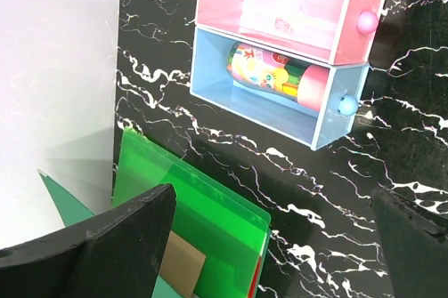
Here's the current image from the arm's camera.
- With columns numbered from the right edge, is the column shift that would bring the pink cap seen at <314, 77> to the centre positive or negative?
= positive
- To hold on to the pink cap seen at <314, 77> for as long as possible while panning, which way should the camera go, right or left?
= right
